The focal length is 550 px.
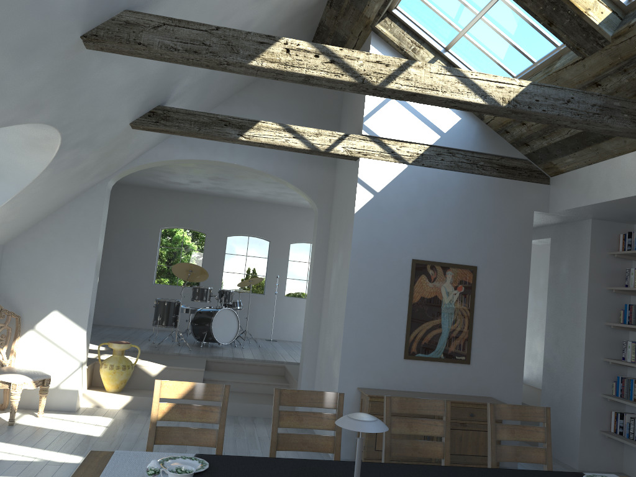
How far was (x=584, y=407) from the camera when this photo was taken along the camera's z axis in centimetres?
605

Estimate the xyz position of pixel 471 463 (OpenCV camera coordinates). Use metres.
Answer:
(1.51, 2.21, 5.43)

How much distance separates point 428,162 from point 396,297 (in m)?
1.50

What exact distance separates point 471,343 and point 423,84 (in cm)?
311

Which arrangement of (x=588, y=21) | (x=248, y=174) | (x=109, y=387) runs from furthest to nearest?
1. (x=248, y=174)
2. (x=109, y=387)
3. (x=588, y=21)

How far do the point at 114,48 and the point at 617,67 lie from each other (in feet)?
12.2

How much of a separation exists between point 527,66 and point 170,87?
346cm

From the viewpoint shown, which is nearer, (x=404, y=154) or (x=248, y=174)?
(x=404, y=154)

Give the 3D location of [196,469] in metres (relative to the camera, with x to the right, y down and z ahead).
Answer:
(-0.57, 1.09, 2.61)

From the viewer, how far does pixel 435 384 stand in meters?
5.77

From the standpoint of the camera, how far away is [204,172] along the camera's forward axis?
30.7 feet

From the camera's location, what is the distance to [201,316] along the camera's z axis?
9.52 metres

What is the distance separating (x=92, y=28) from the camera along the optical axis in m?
3.50

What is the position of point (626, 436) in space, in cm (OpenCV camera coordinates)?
(326, 209, 581)

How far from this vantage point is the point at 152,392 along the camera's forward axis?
6.98 metres

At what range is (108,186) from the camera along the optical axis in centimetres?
663

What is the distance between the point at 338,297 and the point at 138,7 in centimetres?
356

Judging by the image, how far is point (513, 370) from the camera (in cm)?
594

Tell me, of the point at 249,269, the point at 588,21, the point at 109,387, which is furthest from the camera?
the point at 249,269

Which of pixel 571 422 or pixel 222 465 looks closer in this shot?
pixel 222 465

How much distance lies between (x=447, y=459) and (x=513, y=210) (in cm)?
328

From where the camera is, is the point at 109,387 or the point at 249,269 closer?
the point at 109,387

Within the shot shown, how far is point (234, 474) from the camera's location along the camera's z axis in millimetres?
2637
